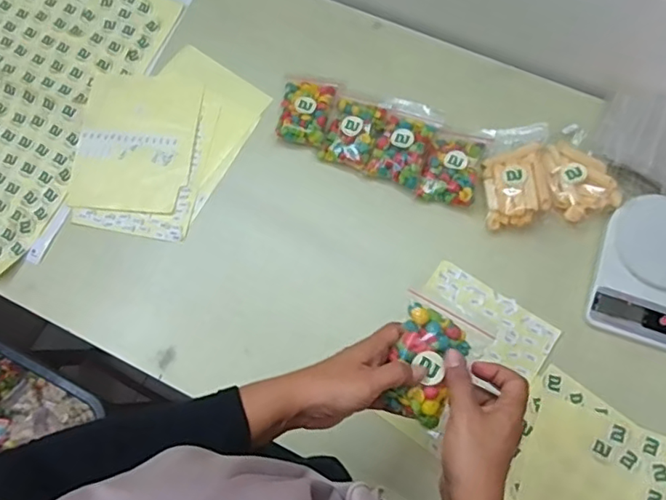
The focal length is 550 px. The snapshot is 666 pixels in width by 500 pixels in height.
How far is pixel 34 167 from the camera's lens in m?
0.756

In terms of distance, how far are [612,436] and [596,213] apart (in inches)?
10.49

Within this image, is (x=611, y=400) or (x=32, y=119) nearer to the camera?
(x=611, y=400)

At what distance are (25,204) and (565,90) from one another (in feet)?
2.493

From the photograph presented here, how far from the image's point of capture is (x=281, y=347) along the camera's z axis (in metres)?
0.711

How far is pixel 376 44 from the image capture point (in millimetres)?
824

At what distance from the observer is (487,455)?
437mm

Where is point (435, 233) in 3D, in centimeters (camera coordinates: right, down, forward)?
(13.2, -2.1, 72.7)

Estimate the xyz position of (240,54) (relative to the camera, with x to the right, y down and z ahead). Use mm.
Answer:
(-145, -301, 833)

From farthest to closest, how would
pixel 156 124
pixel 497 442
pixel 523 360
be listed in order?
pixel 156 124
pixel 523 360
pixel 497 442

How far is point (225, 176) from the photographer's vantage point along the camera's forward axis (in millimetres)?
756

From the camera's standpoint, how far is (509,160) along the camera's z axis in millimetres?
730

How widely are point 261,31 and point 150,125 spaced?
0.224m

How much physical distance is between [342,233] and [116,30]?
0.476 metres

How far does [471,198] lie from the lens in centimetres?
71.6

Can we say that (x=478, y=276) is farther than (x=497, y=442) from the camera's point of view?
Yes

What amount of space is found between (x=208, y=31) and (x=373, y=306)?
0.479 meters

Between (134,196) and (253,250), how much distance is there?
18.4cm

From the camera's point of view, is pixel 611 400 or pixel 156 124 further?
pixel 156 124

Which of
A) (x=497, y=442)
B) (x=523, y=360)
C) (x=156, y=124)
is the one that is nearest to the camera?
(x=497, y=442)

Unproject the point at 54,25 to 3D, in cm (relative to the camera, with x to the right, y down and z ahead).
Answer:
(-44.0, -35.3, 82.9)

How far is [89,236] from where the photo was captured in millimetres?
727

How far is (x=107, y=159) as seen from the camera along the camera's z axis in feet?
2.469
